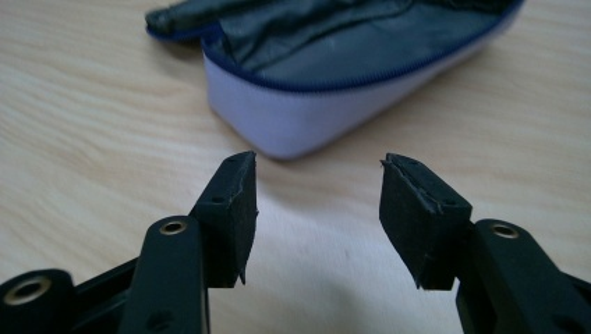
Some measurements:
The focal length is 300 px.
* **camera depth of the point at (331, 283):** 13 cm.
* **camera depth of the point at (16, 38):** 25 cm.
* **camera depth of the point at (346, 283):** 13 cm.
* **camera depth of the point at (524, 96):** 20 cm.
* **camera depth of the point at (448, 130):** 19 cm.
